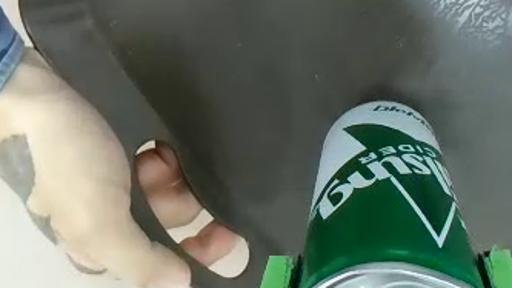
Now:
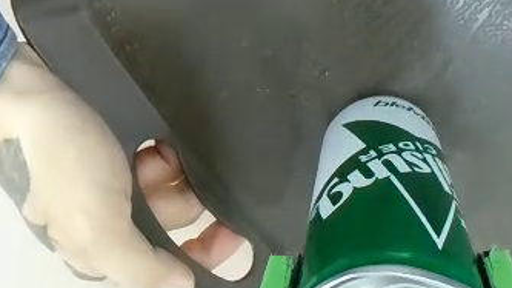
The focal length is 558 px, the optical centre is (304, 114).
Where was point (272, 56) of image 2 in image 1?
[265, 59]
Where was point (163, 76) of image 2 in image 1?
[162, 79]
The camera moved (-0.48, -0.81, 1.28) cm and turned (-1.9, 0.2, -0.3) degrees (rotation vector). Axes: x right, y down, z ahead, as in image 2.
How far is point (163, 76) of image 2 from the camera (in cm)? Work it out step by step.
Match in image 1: (162, 79)
Lens distortion: small
Without the rotation = (162, 79) rotated by (1.9, -0.2, 0.3) degrees = (160, 60)
Disparity in y = 60 - 76 = -16 px
Pixels from centre = 60 - 114 = -54 px
Depth = (focal length × move down - pixels from centre × move ahead) / disparity = (558 × (-0.81) - (-54) × 1.28) / (-16) = (-451.98 - (-69.12)) / (-16) = -382.86 / (-16) = 23.9 cm
